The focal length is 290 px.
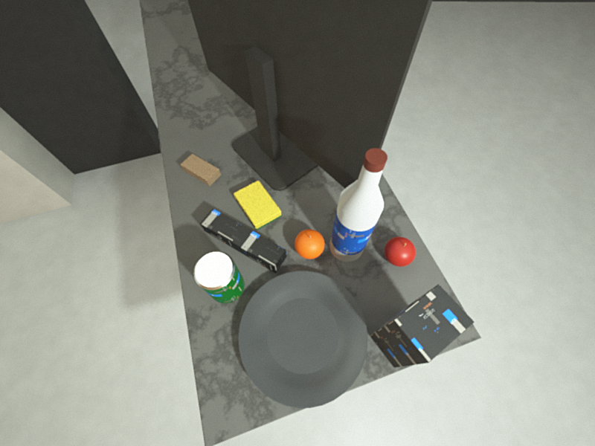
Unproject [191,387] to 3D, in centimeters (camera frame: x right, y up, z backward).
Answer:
(-43.9, -68.2, -119.7)

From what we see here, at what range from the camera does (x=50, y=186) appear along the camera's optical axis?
1.499 metres

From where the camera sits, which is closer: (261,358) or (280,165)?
(261,358)

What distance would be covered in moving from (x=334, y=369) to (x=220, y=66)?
75.2cm

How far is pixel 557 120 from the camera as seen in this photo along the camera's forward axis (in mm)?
1911

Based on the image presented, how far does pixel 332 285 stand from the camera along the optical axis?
59.6cm

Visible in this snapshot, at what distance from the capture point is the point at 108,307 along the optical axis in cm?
135.9

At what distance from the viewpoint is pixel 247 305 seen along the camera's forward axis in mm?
573

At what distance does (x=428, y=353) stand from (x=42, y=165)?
1.900m

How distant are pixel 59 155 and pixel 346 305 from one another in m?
1.827

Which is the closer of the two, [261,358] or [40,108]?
[261,358]

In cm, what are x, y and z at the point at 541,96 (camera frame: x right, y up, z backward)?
(170.4, 88.7, -202.4)

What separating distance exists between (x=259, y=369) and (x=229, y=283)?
0.167 metres

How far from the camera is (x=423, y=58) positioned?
224.8 centimetres

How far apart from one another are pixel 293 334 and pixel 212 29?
2.269ft

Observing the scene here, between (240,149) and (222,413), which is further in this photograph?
(240,149)

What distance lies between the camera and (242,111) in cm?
87.7

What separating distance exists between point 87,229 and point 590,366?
245.9 centimetres

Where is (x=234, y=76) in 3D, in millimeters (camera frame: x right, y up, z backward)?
(-154, 361, -711)

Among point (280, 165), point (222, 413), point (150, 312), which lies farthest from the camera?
point (150, 312)

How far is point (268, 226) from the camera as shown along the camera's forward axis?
27.04 inches

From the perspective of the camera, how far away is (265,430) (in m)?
1.126

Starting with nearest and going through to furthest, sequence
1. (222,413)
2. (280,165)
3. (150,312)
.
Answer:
1. (222,413)
2. (280,165)
3. (150,312)
